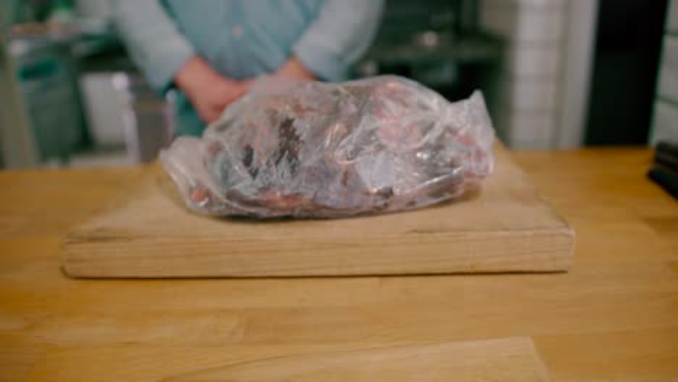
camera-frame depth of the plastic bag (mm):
781
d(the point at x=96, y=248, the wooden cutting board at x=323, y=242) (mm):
215
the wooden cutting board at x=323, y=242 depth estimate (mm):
734
